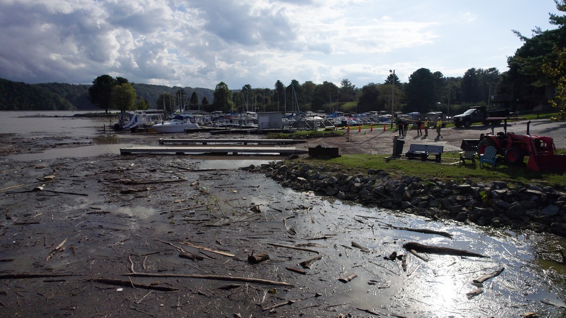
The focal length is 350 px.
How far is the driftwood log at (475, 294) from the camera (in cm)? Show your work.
Edge pixels: (466, 297), (483, 289)
Real span ≈ 35.9 cm
Apparent span = √((483 − 466)² + (297 − 289)²) = 19 px
Depth = focal length × real span ÷ apparent span = 350 × 35.9 ÷ 19 = 661.3 cm
